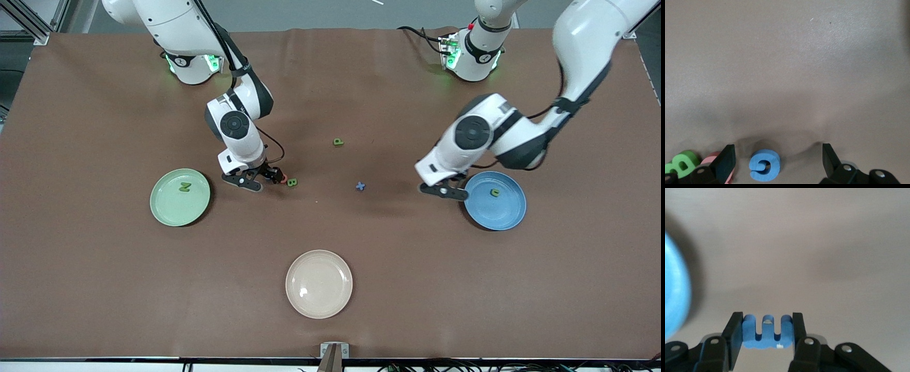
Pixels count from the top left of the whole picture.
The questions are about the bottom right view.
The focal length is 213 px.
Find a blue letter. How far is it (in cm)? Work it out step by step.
Location: (766, 333)
Edge pixels: (768, 314), (768, 348)
Span in pixels = 348 − 314 = 34 px
Real span ≈ 2.3 cm
Distance from the camera = focal length × real span ÷ span in pixels = 213 × 2.3 ÷ 34 = 14.4 cm
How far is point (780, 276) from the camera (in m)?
0.268
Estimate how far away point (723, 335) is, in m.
0.125
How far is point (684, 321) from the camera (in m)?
0.294
